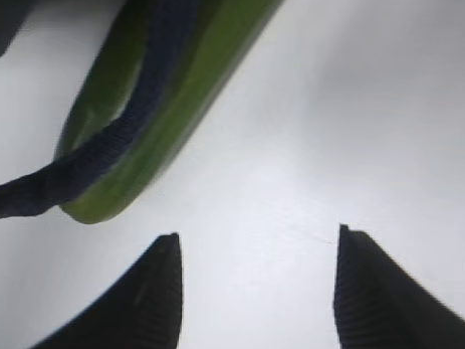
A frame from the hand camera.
### What direction, left or right, puts the gripper in line with the cucumber at (211, 51)?
left

### vertical offset, wrist-cam image, gripper line to the cucumber at (211, 51)
up by 3.6 centimetres

### find the forward offset of the cucumber at (211, 51) from the fingertips along the gripper's axis
7.9 centimetres

